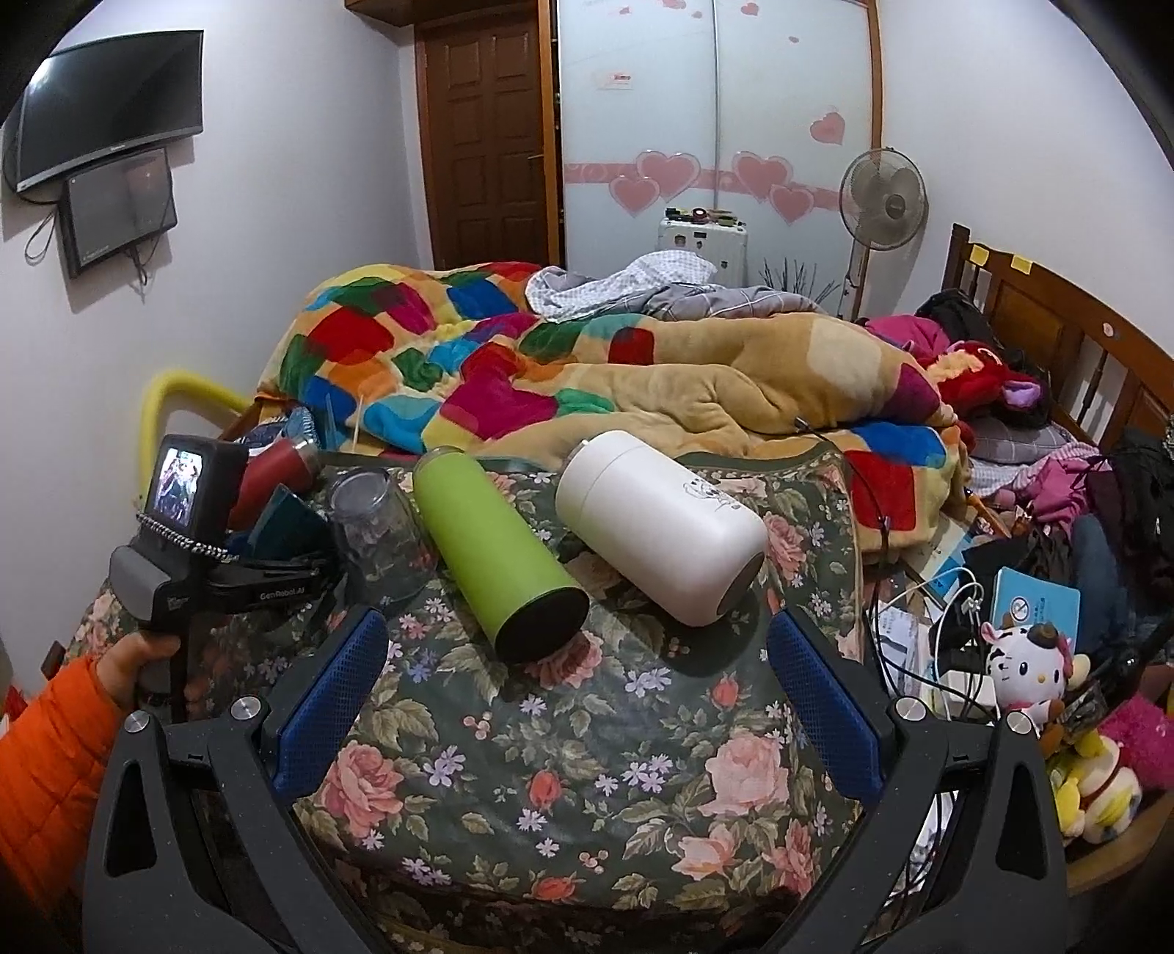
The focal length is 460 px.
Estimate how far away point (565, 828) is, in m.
0.197
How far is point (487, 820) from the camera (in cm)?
20.1
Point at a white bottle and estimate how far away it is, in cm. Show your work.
Location: (658, 521)
Edge pixels: (622, 573), (694, 473)
Size in the image = sqrt((694 - 622)^2 + (573 - 473)^2) = 123 px
True size ≈ 7.8 cm
Depth = focal length * true size / size in the image = 460 * 7.8 / 123 = 29.2 cm
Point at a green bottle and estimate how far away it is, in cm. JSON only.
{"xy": [527, 604], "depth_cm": 24.2}
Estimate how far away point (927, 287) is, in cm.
123.7
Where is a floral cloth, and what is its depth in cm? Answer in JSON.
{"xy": [633, 789], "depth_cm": 21.4}
